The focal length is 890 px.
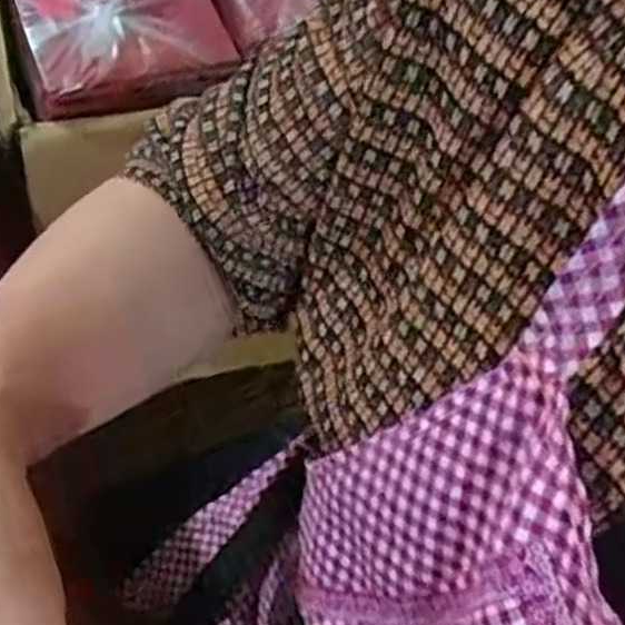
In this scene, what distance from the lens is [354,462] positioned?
11.80 inches

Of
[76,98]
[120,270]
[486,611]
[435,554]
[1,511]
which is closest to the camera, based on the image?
[1,511]

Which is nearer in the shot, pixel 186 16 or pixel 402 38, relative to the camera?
pixel 402 38

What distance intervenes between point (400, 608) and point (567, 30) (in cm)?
18.0

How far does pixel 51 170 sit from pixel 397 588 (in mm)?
389

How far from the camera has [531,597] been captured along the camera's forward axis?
233 millimetres

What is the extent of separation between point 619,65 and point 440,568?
15.0 centimetres

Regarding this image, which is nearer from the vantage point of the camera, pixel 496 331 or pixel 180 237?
pixel 496 331

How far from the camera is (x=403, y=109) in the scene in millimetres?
270

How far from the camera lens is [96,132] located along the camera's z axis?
1.918 feet

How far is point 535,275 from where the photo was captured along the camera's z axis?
0.239 m

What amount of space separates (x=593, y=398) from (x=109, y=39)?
468mm

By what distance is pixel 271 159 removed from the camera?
0.311 m

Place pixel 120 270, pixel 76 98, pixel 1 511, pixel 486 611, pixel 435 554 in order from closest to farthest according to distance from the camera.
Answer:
pixel 1 511 → pixel 486 611 → pixel 435 554 → pixel 120 270 → pixel 76 98

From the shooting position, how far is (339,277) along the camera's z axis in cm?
31.8

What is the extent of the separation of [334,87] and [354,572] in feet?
0.536

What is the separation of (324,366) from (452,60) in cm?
12.2

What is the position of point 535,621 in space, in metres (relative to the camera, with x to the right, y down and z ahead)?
(0.053, 0.075, 0.232)

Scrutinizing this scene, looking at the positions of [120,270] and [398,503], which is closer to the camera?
[398,503]

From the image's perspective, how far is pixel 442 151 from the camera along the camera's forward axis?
0.261 metres

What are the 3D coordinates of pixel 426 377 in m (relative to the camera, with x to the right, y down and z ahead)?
(0.033, 0.019, 0.274)

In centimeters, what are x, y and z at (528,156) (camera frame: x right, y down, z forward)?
(5.2, -3.9, 22.8)

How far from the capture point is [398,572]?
0.290 metres
